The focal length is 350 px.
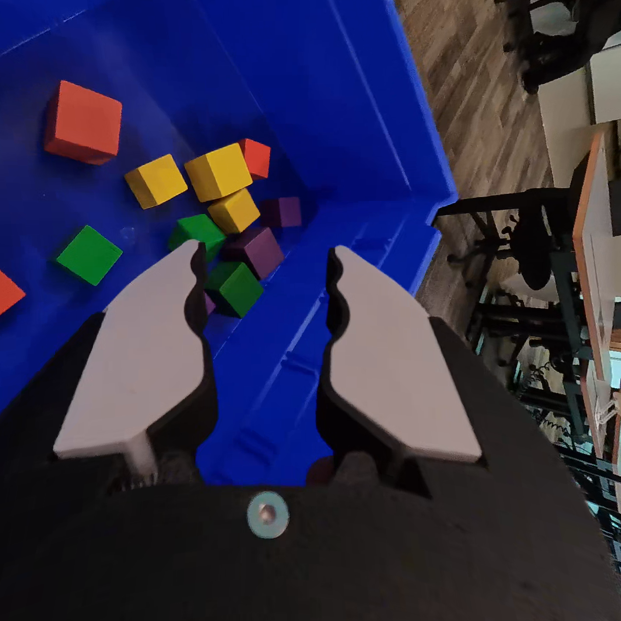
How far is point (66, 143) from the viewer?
0.130 metres

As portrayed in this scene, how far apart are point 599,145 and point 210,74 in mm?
2310

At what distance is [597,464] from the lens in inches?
136.76

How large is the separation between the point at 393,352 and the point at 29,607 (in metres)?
0.073

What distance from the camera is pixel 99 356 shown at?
0.076 meters

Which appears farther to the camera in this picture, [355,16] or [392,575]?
[355,16]

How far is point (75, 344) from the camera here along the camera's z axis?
0.078 m

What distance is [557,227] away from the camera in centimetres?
197.2

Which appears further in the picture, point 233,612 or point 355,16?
point 355,16

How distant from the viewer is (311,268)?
0.241 metres

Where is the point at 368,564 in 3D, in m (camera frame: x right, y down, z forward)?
(0.007, 0.032, 0.051)

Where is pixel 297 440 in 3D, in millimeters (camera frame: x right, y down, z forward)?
(-8, 58, 171)

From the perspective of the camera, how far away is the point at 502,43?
296.3 cm

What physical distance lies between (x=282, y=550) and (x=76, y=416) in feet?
0.145

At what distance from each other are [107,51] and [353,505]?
0.709 feet

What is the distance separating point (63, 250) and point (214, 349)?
0.357 feet

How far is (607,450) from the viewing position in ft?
11.076

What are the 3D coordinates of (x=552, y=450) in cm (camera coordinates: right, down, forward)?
(4.2, 2.4, 7.3)

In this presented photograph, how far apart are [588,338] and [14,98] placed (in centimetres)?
277.8

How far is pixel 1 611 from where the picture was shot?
0.042 metres
